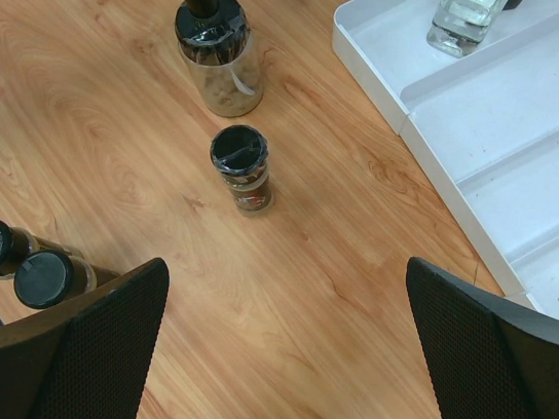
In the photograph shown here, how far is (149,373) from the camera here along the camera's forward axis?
34.6cm

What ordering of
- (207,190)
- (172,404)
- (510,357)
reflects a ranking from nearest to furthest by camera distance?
(510,357) < (172,404) < (207,190)

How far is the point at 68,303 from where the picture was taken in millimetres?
103

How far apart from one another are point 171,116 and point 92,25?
0.157 metres

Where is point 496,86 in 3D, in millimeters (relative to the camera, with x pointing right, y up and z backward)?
(223, 126, -401)

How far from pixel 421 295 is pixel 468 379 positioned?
0.038 meters

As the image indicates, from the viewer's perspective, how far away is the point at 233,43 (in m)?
0.320

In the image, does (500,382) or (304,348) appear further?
(304,348)

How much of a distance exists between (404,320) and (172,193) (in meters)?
0.248

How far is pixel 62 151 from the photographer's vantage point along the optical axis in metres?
0.415

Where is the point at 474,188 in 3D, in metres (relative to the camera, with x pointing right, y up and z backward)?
(0.184, 0.020, -0.371)

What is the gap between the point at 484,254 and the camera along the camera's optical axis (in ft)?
1.128

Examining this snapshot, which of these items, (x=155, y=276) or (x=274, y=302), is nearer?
(x=155, y=276)

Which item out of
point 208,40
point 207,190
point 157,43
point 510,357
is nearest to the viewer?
point 510,357

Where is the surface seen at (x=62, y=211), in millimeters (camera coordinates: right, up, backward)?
(-214, -2, -396)

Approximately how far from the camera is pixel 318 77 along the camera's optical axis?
1.385ft

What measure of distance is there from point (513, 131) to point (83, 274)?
15.88 inches

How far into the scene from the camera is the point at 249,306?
358 millimetres

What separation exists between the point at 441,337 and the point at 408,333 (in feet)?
0.803

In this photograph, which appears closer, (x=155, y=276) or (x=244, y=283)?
(x=155, y=276)

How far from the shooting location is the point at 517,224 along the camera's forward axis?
1.175 ft

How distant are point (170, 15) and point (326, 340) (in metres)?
0.390

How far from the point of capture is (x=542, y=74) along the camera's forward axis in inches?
15.79
